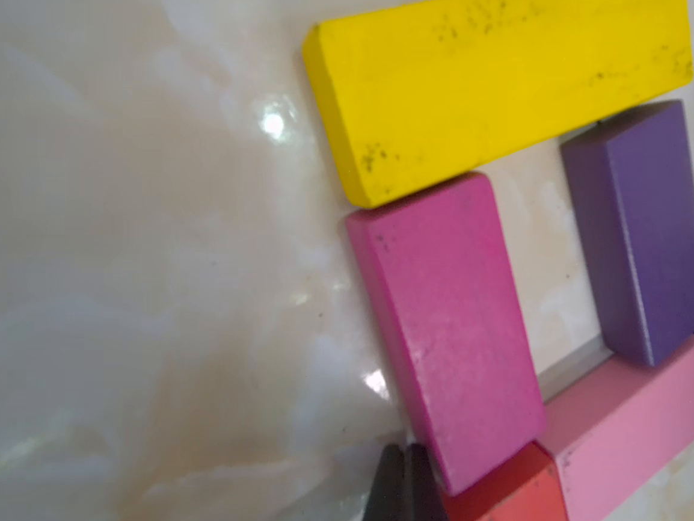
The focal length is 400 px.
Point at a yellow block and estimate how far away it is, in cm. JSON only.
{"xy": [453, 79], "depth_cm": 7.3}
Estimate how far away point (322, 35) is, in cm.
6.4
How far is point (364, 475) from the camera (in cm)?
9.4
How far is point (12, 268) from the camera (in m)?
0.06
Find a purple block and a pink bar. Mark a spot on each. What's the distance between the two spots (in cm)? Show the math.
Purple block: at (625, 162), depth ≈ 9.4 cm
Pink bar: at (429, 247), depth ≈ 7.6 cm
Gap across the image ≈ 5.0 cm
Depth gap = 9.4 − 7.6 = 1.8 cm
Total distance = √(gap across the image² + depth gap²) = √(5.0² + 1.8²) = 5.3 cm
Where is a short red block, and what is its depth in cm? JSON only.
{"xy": [509, 518], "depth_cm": 9.1}
